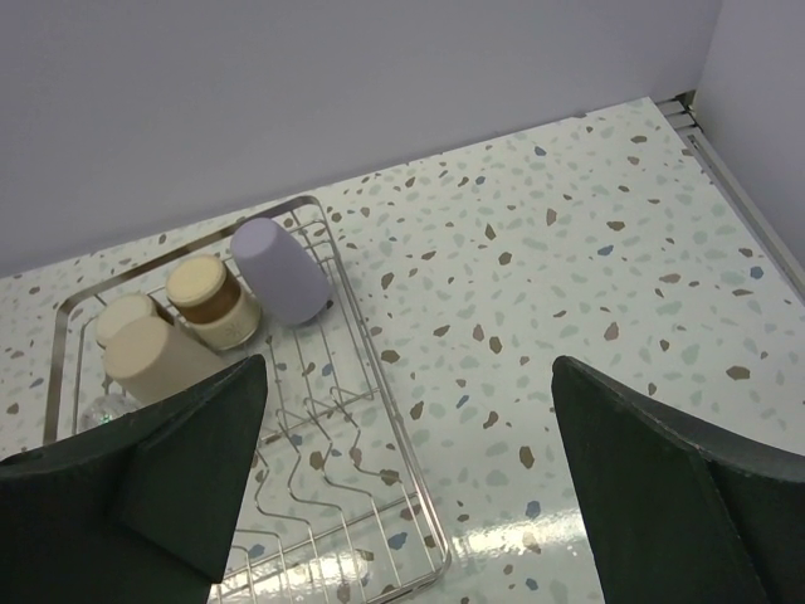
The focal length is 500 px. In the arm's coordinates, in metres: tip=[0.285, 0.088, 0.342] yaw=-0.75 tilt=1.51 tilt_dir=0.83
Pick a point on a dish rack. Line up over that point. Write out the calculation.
Dish rack: at (340, 525)
Spot straight below the gripper: (507, 559)
Gap right in the image ~ -0.147 m
Gap up in the image ~ 0.034 m
Image right, in the arm's axes = (cos(yaw), sin(yaw)) = (cos(-0.75), sin(-0.75)) = (0.732, -0.682)
Image up, in the arm's axes = (-sin(yaw), cos(yaw)) = (0.682, 0.732)
Move = gap right * image right + gap up * image up = -0.147 * (0.732, -0.682) + 0.034 * (0.682, 0.732) = (-0.084, 0.125) m
Goal = tip + move = (0.285, 0.088) + (-0.084, 0.125) = (0.201, 0.213) m
Length of the move = sqrt((-0.084)**2 + 0.125**2) = 0.151 m
Already lined up (within 0.02 m)? 0.151 >= 0.02, so no
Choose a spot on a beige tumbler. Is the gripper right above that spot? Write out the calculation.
Beige tumbler: at (152, 359)
Spot straight below the gripper: (507, 559)
Gap right in the image ~ -0.255 m
Gap up in the image ~ 0.130 m
Image right, in the arm's axes = (cos(yaw), sin(yaw)) = (cos(-0.75), sin(-0.75)) = (0.732, -0.682)
Image up, in the arm's axes = (-sin(yaw), cos(yaw)) = (0.682, 0.732)
Move = gap right * image right + gap up * image up = -0.255 * (0.732, -0.682) + 0.130 * (0.682, 0.732) = (-0.098, 0.269) m
Goal = tip + move = (0.285, 0.088) + (-0.098, 0.269) = (0.187, 0.357) m
Length of the move = sqrt((-0.098)**2 + 0.269**2) = 0.286 m
Lined up (within 0.02 m)? 0.286 >= 0.02, so no
